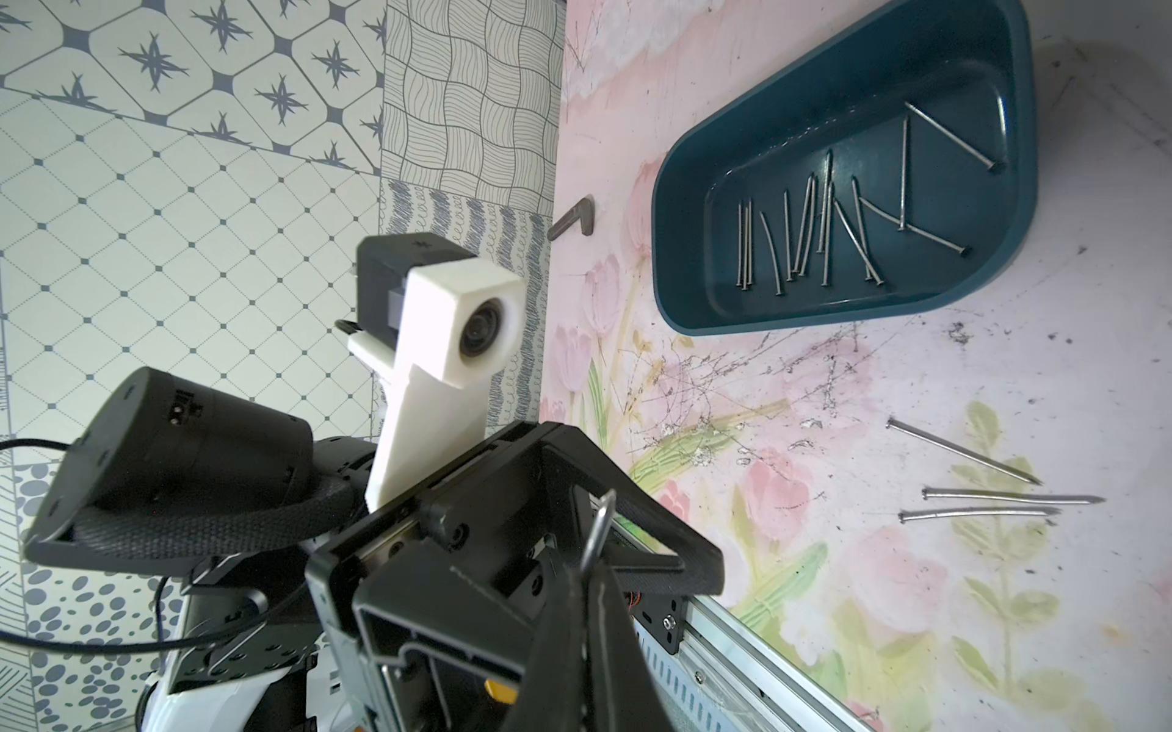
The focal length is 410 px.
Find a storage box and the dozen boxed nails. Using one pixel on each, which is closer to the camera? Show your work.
Storage box: at (669, 254), depth ~ 39.0 cm
Dozen boxed nails: at (824, 235), depth ~ 31.6 cm
Depths: 31.6 < 39.0
Closer: dozen boxed nails
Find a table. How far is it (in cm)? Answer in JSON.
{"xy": [888, 367], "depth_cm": 28.6}
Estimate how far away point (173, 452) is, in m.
0.14
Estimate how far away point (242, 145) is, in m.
0.49
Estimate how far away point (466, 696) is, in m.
0.12
